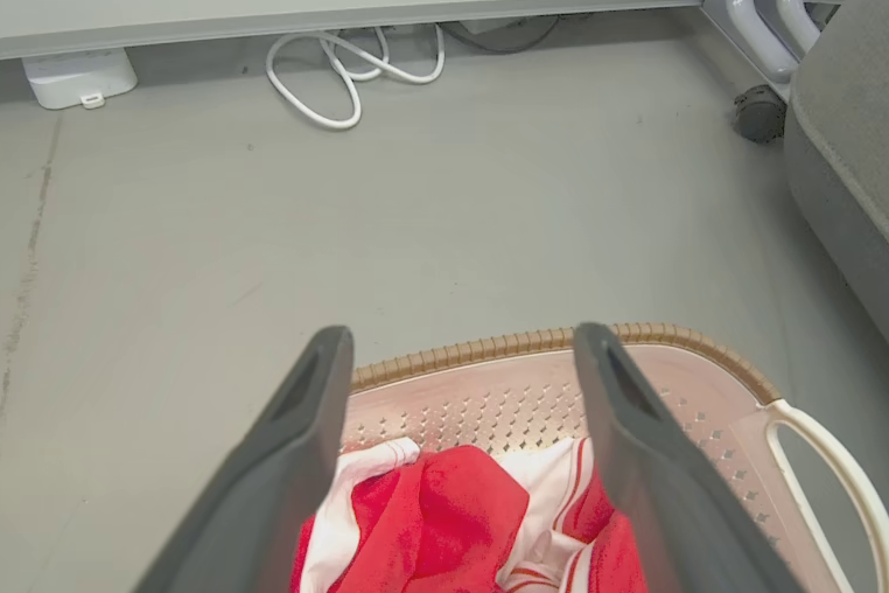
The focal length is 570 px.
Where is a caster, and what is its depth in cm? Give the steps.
Location: (758, 113)
Endpoints: (757, 144), (761, 84)
Span in the image = sqrt((761 - 757)^2 + (144 - 84)^2) = 60 px
Real span ≈ 6.7 cm
Depth = focal length * real span / span in the image = 570 * 6.7 / 60 = 63.6 cm
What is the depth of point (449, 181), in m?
0.574
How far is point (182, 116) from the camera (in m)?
0.572
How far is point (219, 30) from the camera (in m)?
0.545
